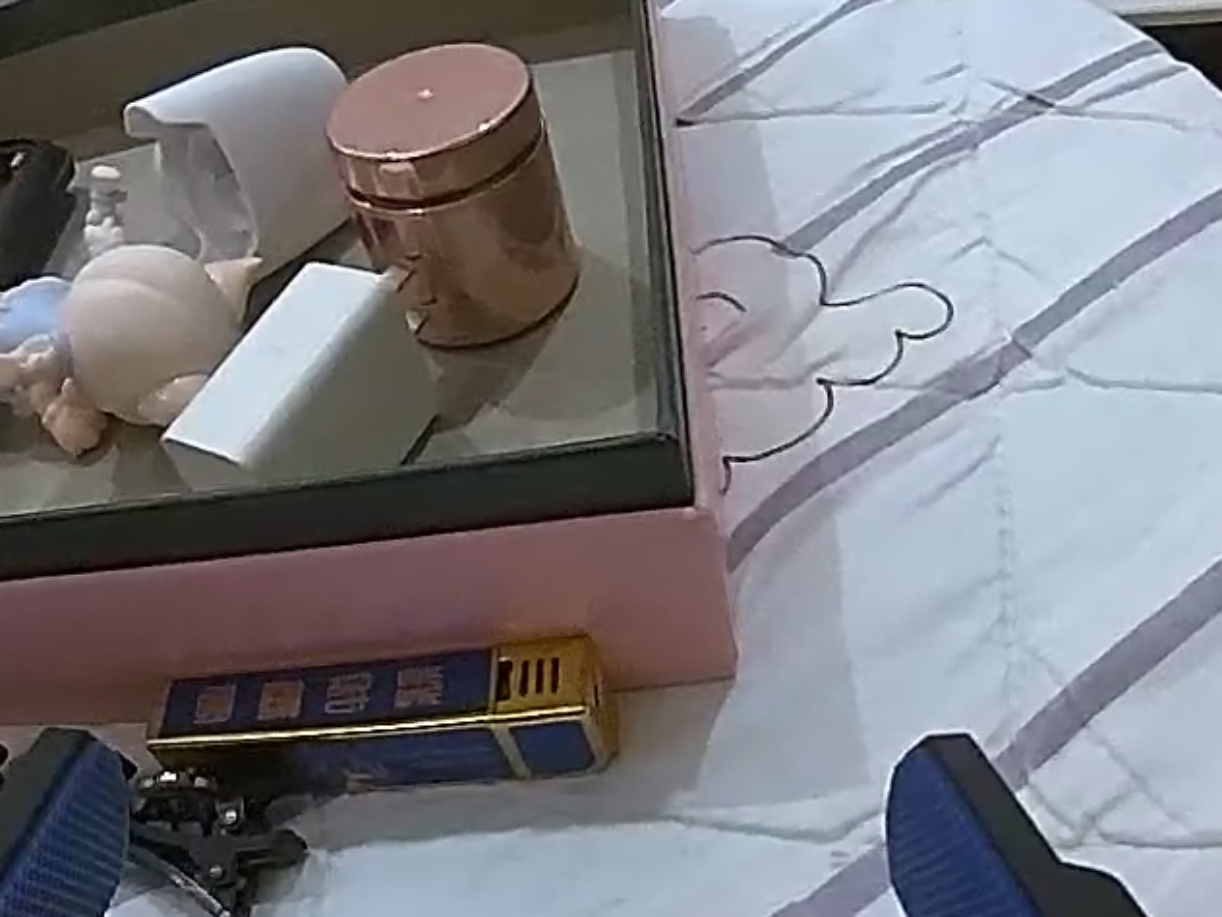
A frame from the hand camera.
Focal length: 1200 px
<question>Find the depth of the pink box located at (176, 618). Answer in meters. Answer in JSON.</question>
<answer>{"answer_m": 0.20}</answer>
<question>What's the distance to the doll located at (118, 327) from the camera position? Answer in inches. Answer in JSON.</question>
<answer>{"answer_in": 10}</answer>
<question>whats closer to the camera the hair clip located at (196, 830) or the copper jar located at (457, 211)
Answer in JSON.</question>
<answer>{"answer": "hair clip"}</answer>
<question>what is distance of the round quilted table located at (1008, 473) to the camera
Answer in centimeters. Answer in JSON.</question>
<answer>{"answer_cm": 21}</answer>
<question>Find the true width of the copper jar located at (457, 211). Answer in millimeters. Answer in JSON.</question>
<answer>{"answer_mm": 43}</answer>
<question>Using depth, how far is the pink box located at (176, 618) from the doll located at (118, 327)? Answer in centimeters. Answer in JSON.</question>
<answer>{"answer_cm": 8}</answer>
